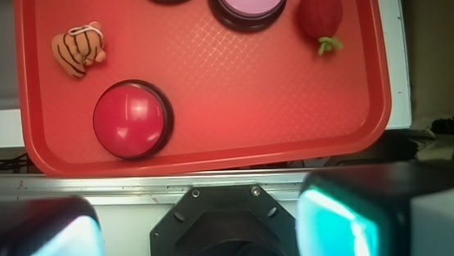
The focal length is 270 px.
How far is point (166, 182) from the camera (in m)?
0.29
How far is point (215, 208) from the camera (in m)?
0.27
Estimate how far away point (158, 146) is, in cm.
28.5
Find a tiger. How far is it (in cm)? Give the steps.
Location: (77, 51)
Edge pixels: (57, 61), (104, 41)
Size in the image = √((104 - 57)² + (61 - 41)²) = 51 px
Actual size ≈ 5.4 cm
Depth = focal length × actual size / size in the image = 270 × 5.4 / 51 = 28.6 cm
